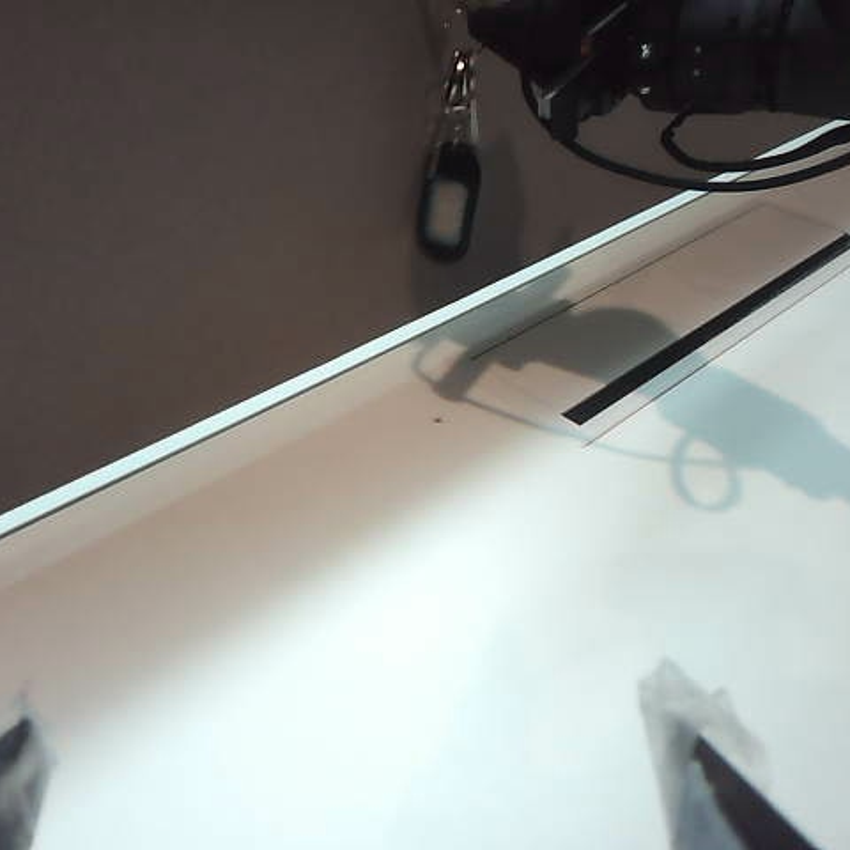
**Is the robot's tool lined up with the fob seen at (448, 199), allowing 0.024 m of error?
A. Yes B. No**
B

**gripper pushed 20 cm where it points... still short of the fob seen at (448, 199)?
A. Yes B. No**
A

